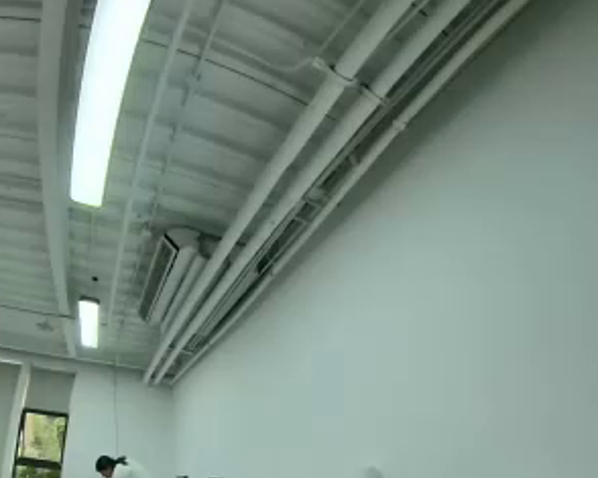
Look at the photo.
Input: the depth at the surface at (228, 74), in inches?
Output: Somewhere near 71.4 inches.
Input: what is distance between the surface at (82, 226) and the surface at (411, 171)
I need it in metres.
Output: approx 2.496 metres
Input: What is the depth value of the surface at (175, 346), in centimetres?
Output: I'd estimate 334.7 centimetres.
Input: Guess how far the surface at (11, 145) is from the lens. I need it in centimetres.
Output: I'd estimate 167.9 centimetres.
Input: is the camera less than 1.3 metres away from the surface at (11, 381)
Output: no
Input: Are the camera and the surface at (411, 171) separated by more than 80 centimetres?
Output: yes
